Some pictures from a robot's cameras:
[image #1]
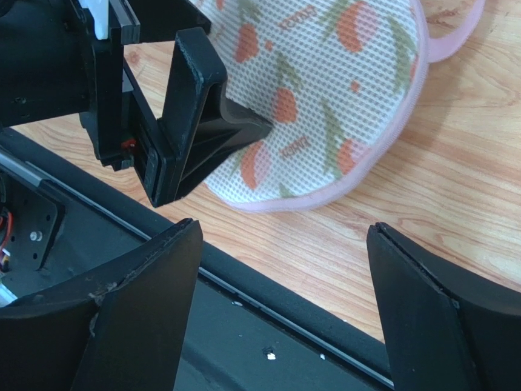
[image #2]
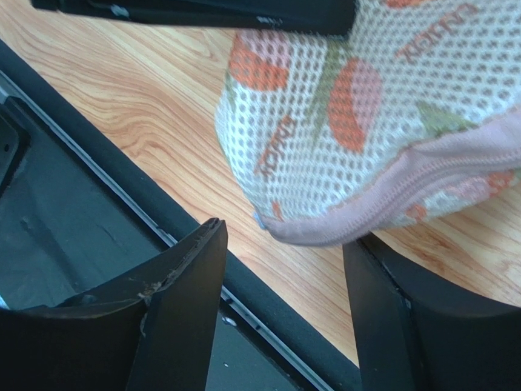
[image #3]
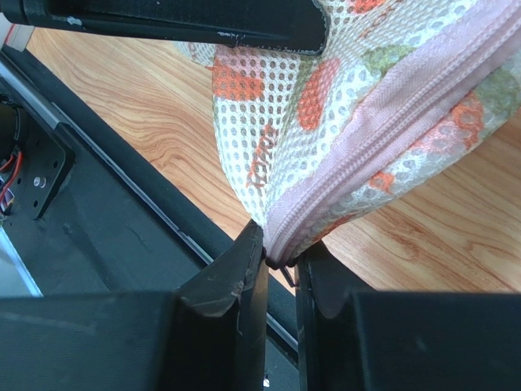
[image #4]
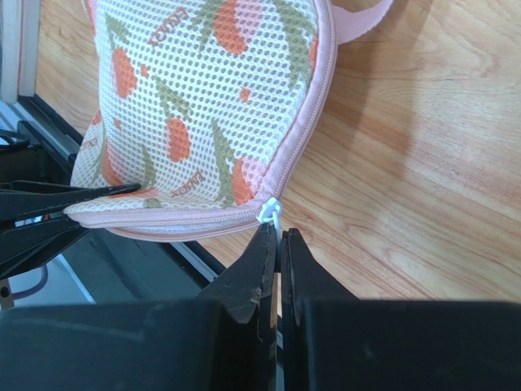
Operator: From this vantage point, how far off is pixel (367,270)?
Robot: 19.3 cm
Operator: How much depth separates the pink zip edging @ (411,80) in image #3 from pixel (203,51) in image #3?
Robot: 6.1 cm
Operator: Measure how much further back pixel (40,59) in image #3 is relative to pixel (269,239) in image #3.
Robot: 30.1 cm
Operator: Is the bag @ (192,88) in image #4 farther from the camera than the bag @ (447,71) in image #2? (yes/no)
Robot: yes
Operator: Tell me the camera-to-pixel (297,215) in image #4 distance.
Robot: 22.1 cm
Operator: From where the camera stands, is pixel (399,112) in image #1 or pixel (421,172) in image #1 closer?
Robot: pixel (399,112) in image #1
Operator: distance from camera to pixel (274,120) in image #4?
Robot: 15.4 cm
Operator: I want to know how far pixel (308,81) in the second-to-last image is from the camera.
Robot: 12.7 cm
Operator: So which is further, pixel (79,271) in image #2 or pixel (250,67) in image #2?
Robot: pixel (79,271) in image #2
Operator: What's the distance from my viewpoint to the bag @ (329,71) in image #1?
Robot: 21.5 cm
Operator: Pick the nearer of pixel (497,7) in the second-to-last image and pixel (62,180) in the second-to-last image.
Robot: pixel (497,7) in the second-to-last image
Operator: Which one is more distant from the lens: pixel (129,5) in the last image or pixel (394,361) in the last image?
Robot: pixel (129,5) in the last image
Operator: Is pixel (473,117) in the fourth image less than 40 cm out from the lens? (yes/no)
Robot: yes
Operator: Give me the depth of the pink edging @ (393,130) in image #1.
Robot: 20.6 cm
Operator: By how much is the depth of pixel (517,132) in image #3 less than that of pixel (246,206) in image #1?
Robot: 8.7 cm
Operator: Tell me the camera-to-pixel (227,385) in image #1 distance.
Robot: 28.7 cm
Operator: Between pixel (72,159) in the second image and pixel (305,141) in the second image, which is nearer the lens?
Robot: pixel (305,141) in the second image
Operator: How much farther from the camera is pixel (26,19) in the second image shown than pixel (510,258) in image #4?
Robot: 16.8 cm
